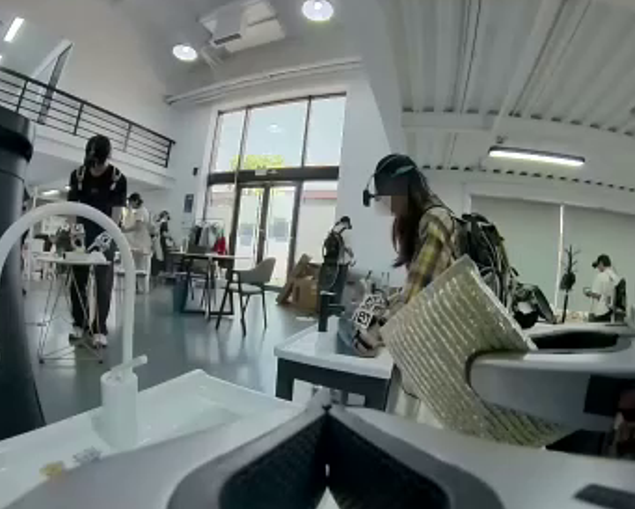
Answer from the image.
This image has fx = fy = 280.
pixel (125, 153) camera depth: 5.6m
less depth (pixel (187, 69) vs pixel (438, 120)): pixel (438, 120)
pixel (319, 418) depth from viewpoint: 0.1m
